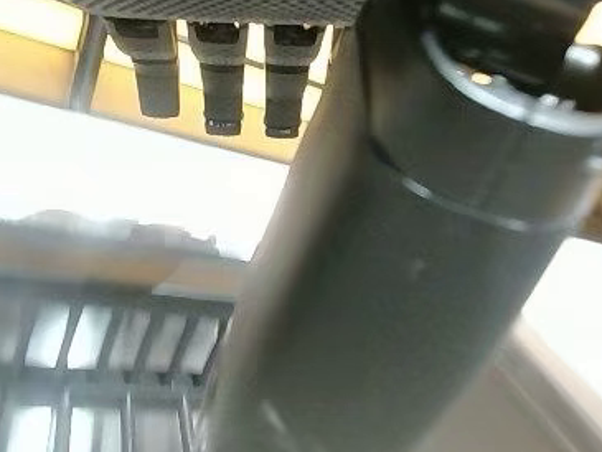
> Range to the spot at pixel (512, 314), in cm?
6.3 centimetres
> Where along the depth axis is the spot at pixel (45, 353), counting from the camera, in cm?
27.5 centimetres
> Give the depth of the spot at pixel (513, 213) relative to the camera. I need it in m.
0.054 metres
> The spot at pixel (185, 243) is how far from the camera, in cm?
28.2 centimetres
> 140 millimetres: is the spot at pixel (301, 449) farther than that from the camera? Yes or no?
No
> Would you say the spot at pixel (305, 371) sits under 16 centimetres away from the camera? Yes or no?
Yes
